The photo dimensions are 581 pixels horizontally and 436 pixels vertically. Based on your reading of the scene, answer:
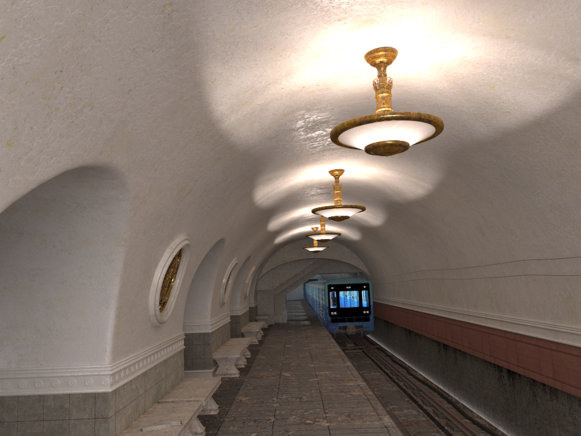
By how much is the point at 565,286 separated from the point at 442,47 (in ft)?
13.6

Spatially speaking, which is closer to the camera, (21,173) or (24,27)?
(24,27)

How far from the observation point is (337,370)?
11100mm

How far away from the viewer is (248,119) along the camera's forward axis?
17.2ft

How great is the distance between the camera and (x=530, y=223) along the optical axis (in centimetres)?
705

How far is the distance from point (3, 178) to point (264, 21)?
6.54 feet

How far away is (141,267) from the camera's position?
5.51 metres

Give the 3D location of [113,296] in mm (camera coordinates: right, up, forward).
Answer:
(-1741, -768, 4956)

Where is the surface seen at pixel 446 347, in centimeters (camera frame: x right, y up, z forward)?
(400, -331, 1288)

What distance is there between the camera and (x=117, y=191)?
167 inches

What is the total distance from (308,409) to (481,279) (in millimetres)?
4354

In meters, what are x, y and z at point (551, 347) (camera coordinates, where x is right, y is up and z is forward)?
(3.84, -1.90, 7.40)

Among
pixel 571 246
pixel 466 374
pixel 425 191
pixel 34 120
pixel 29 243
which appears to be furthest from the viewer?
pixel 466 374

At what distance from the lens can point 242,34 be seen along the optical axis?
11.7ft

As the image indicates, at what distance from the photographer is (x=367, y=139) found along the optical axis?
4370 millimetres

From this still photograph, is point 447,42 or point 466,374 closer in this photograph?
point 447,42

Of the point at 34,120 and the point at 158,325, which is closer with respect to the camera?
the point at 34,120

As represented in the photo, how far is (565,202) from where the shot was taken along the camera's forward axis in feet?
19.7

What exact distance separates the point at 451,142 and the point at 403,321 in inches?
468

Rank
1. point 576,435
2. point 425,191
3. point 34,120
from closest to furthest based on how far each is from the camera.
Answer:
point 34,120
point 576,435
point 425,191

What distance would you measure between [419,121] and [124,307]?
346 cm

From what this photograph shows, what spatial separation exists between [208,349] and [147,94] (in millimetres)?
8280

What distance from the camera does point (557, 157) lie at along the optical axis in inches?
216
